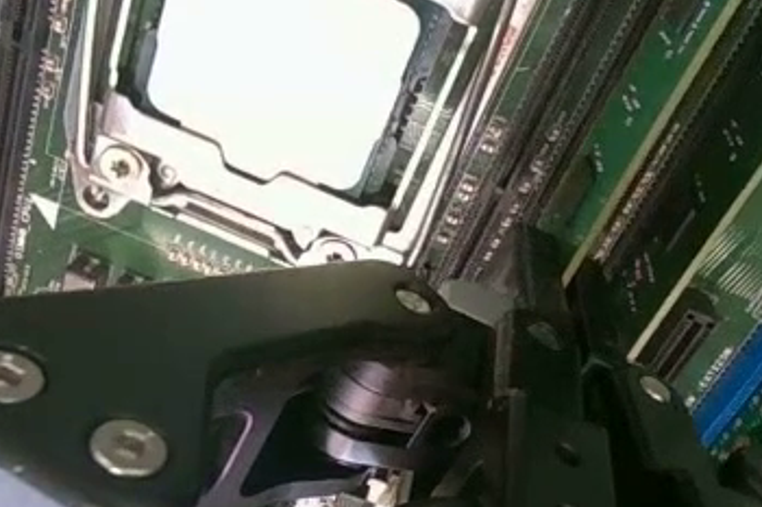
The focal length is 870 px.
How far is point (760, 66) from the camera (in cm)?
14.8
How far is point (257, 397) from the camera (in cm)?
10.0
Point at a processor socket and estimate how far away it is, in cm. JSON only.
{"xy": [316, 14], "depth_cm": 15.2}
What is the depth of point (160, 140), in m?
0.167
